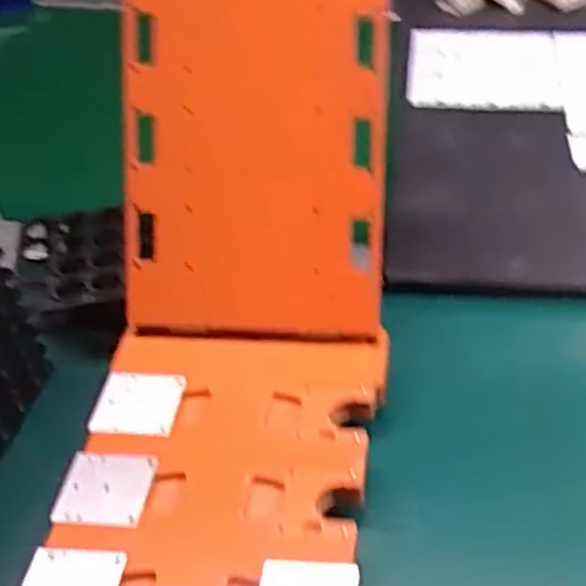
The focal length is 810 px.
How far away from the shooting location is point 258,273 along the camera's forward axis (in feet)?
1.70

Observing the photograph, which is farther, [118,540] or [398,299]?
[398,299]

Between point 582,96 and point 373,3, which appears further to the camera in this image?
point 582,96

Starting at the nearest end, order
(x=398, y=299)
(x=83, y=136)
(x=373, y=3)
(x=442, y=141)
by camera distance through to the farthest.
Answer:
1. (x=373, y=3)
2. (x=398, y=299)
3. (x=442, y=141)
4. (x=83, y=136)

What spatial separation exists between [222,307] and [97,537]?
0.16 metres

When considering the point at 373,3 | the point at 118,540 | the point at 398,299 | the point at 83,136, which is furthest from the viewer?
the point at 83,136

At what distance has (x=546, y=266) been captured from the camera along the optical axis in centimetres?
57.9

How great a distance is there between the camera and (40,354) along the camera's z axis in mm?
569

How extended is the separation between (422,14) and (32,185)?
493mm

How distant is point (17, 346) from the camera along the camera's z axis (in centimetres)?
54.4

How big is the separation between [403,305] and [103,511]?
9.95 inches

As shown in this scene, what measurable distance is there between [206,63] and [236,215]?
92mm

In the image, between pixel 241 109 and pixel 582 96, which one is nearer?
pixel 241 109

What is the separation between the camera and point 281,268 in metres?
0.52

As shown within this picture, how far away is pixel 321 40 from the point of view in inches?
18.91

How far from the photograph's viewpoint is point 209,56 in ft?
1.63

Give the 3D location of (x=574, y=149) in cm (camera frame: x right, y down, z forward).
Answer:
(23.5, -12.0, 66.4)

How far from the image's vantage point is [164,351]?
52.7cm

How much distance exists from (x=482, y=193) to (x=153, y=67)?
0.27 meters

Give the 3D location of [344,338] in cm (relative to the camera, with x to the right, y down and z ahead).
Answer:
(3.3, 2.9, 51.1)

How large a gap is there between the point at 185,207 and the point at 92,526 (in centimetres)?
19.9

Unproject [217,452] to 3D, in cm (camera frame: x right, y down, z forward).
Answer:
(-4.3, 9.1, 47.1)

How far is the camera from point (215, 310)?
1.728ft
